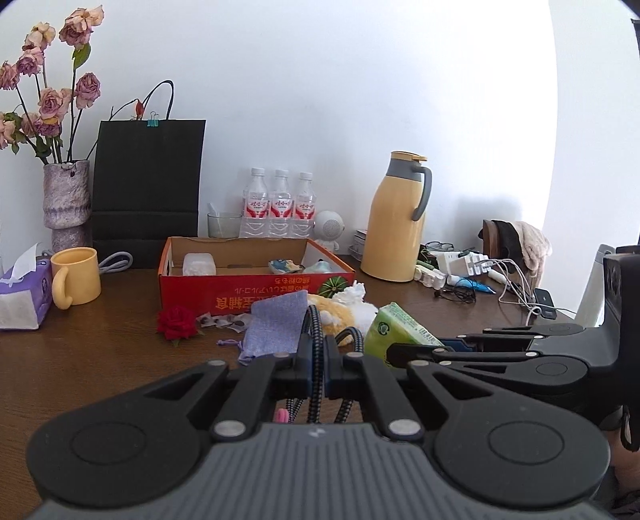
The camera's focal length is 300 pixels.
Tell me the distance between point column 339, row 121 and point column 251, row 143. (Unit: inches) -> 9.9 inches
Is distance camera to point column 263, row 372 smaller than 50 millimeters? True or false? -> false
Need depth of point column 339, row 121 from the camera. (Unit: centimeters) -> 75.8 centimeters
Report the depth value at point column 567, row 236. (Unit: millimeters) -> 1170 millimeters
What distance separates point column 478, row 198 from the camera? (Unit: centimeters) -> 104.0 centimeters
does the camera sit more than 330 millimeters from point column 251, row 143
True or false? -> true
